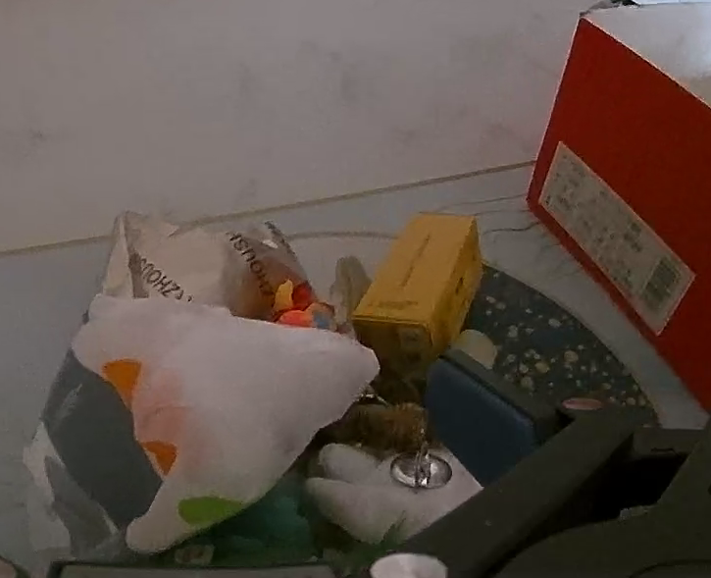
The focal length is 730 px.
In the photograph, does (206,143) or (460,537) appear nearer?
(460,537)

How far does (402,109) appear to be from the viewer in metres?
0.43

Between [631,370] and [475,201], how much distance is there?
12.2 centimetres

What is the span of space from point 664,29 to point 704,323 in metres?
0.19

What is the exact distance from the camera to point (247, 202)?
1.145 ft

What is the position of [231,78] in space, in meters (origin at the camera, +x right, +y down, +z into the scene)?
(-0.073, -0.127, 0.426)

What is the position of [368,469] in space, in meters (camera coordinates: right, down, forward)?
(0.005, 0.055, 0.221)

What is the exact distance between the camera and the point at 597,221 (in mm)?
336

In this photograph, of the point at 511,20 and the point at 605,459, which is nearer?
the point at 605,459

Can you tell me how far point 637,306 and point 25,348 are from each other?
0.879 feet

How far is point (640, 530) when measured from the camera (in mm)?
72

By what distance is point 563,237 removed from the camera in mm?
358

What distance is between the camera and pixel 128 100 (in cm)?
39.2

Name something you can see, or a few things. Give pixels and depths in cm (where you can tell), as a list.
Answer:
- crinkly clear bag [193, 261]
- white label sticker [610, 232]: 33.2 cm

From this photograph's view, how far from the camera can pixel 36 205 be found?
31.8cm

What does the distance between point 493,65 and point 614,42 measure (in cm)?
20.9

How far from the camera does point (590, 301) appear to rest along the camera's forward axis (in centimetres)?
34.1
